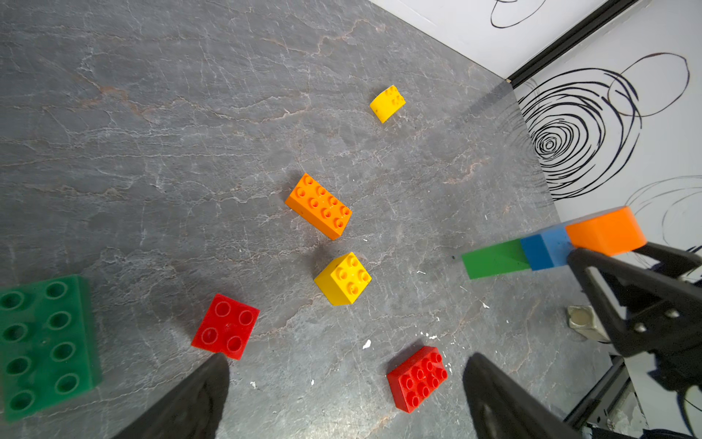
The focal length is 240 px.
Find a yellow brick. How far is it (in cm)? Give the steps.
Location: (344, 278)
Edges: (325, 295), (362, 266)
Span in the image = √((362 - 325)² + (295 - 266)²) = 47 px
Physical span ≈ 4.4 cm
Depth = focal length × physical span / span in the image = 240 × 4.4 / 47 = 22.5 cm
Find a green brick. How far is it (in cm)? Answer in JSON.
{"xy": [503, 258], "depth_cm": 28.0}
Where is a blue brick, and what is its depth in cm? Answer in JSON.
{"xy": [547, 247], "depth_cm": 22.8}
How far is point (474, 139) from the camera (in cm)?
50.0
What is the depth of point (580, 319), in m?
0.472
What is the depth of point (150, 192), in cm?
19.2
